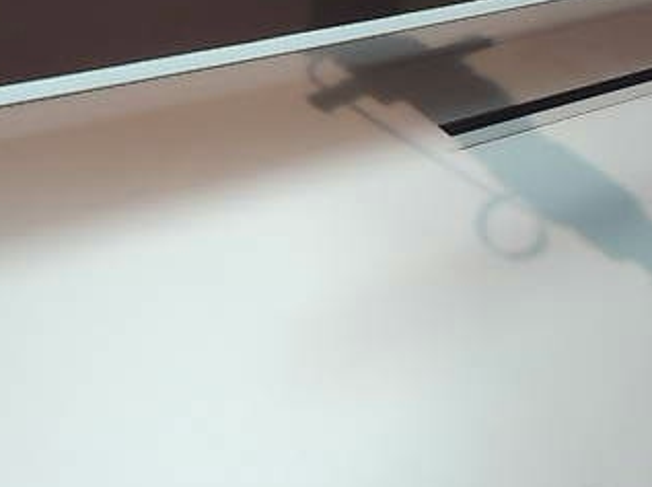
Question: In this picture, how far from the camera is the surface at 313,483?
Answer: 401 mm

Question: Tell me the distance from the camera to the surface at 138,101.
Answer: 611 mm

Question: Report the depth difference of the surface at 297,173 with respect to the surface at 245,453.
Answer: 168 mm

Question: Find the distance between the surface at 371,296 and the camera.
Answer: 498 mm

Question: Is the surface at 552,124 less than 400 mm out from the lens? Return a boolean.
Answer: False

